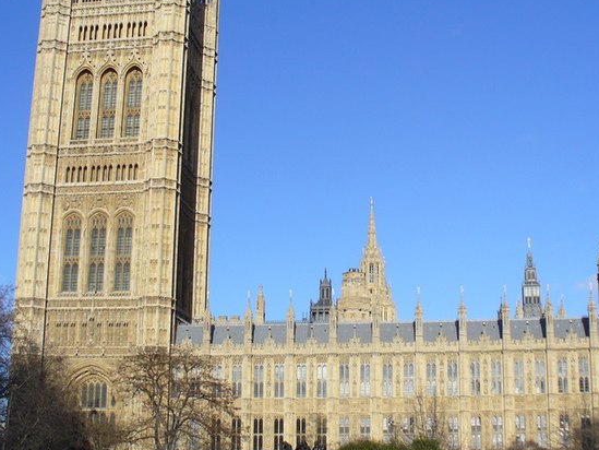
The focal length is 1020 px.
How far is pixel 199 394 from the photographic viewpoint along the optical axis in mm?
65314

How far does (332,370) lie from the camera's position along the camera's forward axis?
75.0 meters

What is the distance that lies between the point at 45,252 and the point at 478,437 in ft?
117

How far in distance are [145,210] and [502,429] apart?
3133cm

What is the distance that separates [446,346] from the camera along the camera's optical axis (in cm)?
7338

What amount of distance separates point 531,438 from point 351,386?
13238 millimetres

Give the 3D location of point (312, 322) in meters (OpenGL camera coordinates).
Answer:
(1.03, -7.60, -80.12)

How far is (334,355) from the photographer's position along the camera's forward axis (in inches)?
2962

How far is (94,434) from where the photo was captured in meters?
69.7

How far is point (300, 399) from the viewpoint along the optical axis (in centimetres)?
7506

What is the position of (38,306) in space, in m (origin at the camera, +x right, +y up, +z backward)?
(-19.70, -6.13, -78.61)

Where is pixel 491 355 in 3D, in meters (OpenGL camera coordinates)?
(13.62, -9.25, -72.52)

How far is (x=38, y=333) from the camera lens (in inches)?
3058

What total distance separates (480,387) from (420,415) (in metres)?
4.88

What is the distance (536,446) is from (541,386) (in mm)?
5950

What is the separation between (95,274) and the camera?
79938 mm

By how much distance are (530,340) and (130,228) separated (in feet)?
103

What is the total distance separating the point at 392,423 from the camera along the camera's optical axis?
72.0 metres
